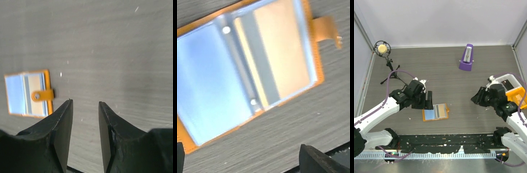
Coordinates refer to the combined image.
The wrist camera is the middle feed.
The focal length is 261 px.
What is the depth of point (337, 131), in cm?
31.2
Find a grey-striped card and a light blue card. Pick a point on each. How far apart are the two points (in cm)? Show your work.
Grey-striped card: pixel (276, 52), depth ~ 23.0 cm
Light blue card: pixel (197, 85), depth ~ 21.8 cm
Difference in the image plane ~ 7.4 cm
Depth difference = 23.0 - 21.8 = 1.2 cm
Total distance = sqrt(difference in the image plane**2 + depth difference**2) = sqrt(7.4**2 + 1.2**2) = 7.5 cm
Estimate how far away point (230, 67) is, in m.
0.222
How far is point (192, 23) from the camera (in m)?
0.204
